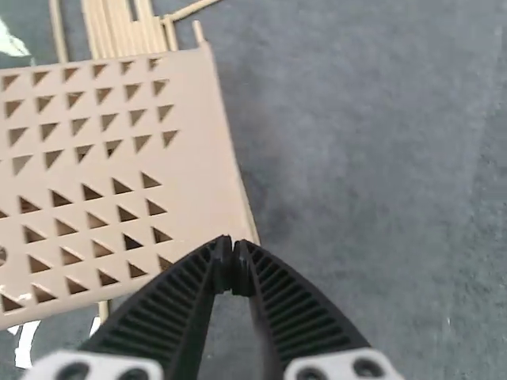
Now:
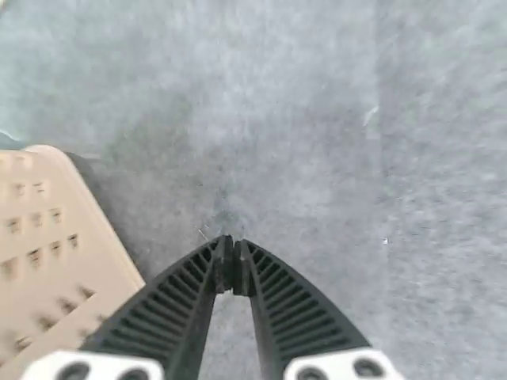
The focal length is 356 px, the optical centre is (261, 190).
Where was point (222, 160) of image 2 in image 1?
[366, 127]
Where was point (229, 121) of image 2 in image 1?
[379, 103]
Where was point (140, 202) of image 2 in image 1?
[300, 133]
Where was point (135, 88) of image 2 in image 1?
[324, 56]
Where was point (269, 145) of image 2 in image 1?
[402, 130]
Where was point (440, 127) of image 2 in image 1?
out of view
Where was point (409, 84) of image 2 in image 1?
out of view
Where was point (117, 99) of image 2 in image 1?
[309, 59]
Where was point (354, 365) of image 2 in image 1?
on the gripper
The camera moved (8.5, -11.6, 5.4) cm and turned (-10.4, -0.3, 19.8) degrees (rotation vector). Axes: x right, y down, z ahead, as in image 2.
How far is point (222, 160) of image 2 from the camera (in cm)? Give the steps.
Same point in image 1: (366, 127)
Lens distortion: small
Corrected for the turn = (366, 127) rotated by (10.4, 0.3, -19.8) degrees = (334, 23)
Shift in y = 23 - 160 = -137 px
Pixels from centre = 23 - 190 = -167 px
Depth = (focal length * move down - pixels from centre * move ahead) / shift = (356 * (-11.6) - (-167) * 5.4) / (-137) = (-4129.6 - (-901.8)) / (-137) = -3227.8 / (-137) = 23.6 cm
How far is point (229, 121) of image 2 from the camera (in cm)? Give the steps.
Same point in image 1: (379, 103)
Lens distortion: small
Corrected for the turn = (379, 103) rotated by (10.4, 0.3, -19.8) degrees = (339, -8)
Shift in y = -8 - 121 = -129 px
Pixels from centre = -8 - 190 = -198 px
Depth = (focal length * move down - pixels from centre * move ahead) / shift = (356 * (-11.6) - (-198) * 5.4) / (-129) = (-4129.6 - (-1069.2)) / (-129) = -3060.4 / (-129) = 23.7 cm
